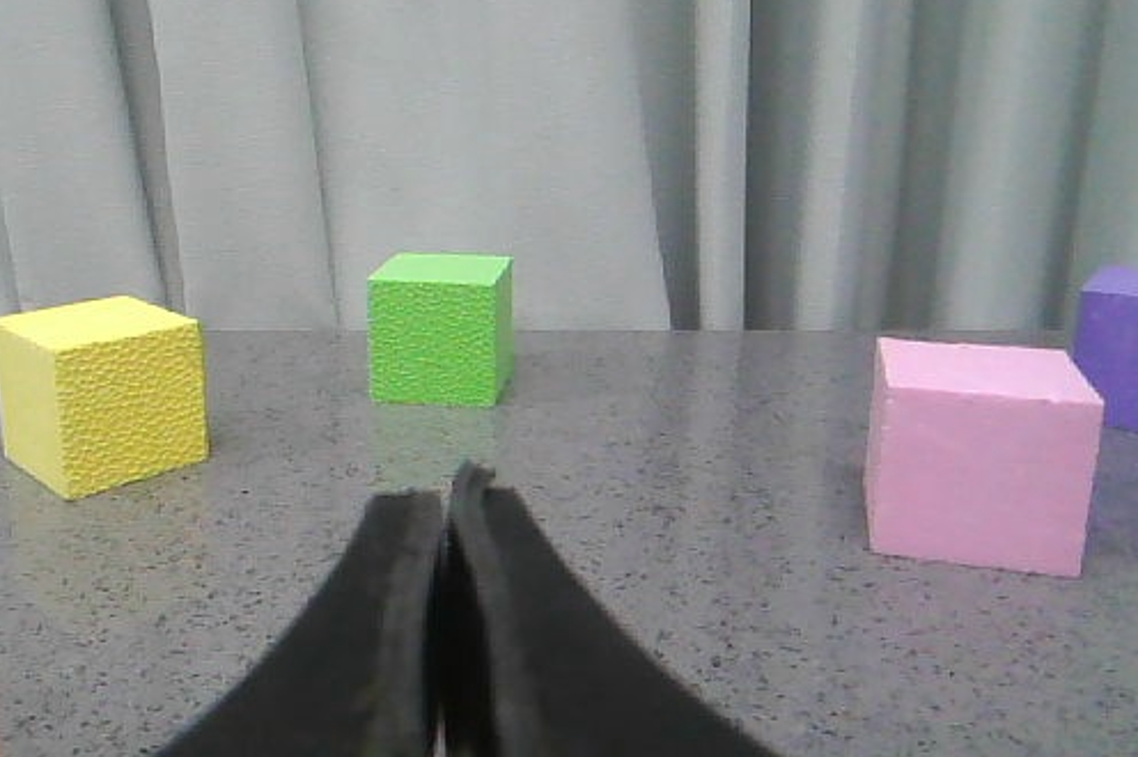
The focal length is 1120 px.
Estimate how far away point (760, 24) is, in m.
0.647
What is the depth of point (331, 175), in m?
0.653
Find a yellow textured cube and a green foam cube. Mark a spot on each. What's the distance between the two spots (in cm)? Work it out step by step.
Yellow textured cube: pixel (99, 391), depth ≈ 42.7 cm
Green foam cube: pixel (443, 329), depth ≈ 51.8 cm
Difference in the image plane ≈ 13.2 cm
Depth difference = 51.8 - 42.7 = 9.1 cm
Total distance = sqrt(difference in the image plane^2 + depth difference^2) = sqrt(13.2^2 + 9.1^2) = 16.0 cm
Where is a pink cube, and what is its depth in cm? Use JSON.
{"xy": [980, 453], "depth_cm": 36.2}
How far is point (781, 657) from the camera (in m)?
0.319
